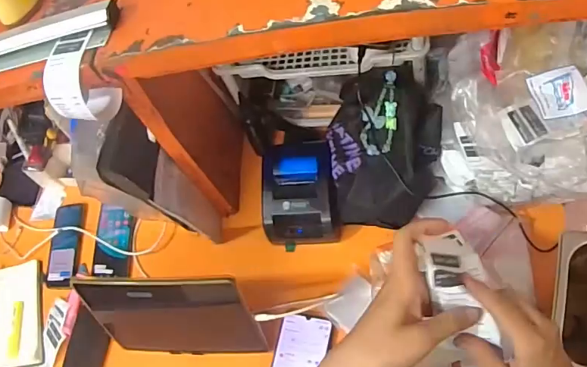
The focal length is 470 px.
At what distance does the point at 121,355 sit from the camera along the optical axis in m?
0.69

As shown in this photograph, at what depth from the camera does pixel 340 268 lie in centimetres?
69.2

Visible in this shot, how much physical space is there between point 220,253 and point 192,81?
28.3 centimetres

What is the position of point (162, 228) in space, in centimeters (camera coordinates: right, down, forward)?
(-23.2, 8.3, 79.4)

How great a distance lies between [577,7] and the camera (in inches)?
13.27

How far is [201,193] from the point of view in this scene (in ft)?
2.35

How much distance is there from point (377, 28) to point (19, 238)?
906mm

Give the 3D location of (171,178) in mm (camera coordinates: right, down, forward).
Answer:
(-170, -2, 637)

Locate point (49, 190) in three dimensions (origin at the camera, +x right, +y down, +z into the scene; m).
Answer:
(-0.551, 0.036, 0.945)

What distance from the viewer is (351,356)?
0.33m

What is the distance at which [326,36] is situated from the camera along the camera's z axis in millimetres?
387

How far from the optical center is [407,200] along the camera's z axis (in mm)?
651

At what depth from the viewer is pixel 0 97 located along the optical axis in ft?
1.62

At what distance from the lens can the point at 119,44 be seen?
435mm
